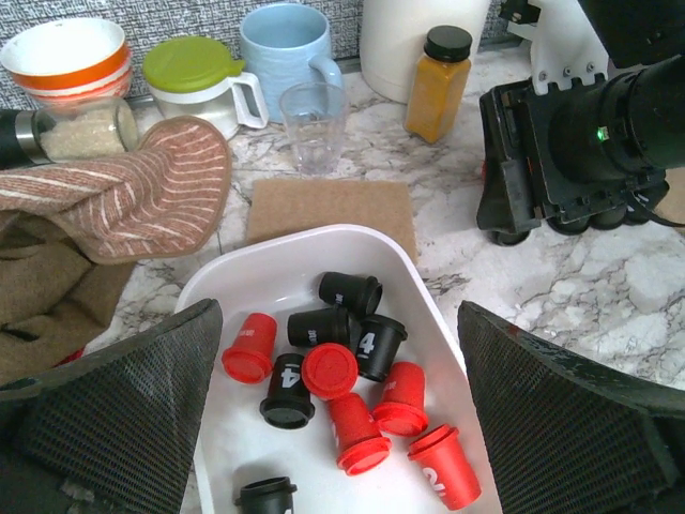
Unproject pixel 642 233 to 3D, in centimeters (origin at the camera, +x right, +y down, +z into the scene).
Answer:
(28.5, -2.3, 39.3)

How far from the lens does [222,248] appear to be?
1.220 ft

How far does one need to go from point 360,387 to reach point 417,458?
0.07 meters

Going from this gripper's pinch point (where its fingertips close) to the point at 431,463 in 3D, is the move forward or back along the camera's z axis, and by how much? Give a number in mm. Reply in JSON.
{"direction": "forward", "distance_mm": 103}

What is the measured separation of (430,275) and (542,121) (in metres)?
0.15

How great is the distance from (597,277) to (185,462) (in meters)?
0.37

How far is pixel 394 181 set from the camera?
16.68 inches

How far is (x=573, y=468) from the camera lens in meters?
0.07

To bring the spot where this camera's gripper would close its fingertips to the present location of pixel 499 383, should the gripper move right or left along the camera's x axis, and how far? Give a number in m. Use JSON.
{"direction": "right", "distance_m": 0.048}

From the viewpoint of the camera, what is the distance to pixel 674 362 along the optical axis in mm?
323

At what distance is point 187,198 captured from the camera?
1.296ft

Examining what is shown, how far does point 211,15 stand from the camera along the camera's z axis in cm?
49.3

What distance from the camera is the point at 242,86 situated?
410mm

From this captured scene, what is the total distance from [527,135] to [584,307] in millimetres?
164

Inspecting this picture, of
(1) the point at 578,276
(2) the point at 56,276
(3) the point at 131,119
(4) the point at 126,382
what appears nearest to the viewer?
(4) the point at 126,382

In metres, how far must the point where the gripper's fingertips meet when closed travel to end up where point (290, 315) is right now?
0.17

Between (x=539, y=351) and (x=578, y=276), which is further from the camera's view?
(x=578, y=276)

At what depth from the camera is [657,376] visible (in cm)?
31.6

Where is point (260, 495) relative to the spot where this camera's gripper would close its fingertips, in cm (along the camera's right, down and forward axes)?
(-4.0, 11.6, 8.6)

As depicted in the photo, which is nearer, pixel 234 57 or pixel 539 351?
pixel 539 351

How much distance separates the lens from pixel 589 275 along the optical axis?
36.6 centimetres

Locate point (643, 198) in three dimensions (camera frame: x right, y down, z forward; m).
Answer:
(0.272, -0.054, 0.374)

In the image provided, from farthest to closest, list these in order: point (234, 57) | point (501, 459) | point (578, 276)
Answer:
point (234, 57)
point (578, 276)
point (501, 459)

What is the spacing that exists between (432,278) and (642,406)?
0.990ft

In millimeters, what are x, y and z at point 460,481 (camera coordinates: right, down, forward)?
(71, 133, 249)

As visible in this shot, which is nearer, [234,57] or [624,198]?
[624,198]

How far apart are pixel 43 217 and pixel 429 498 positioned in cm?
36.6
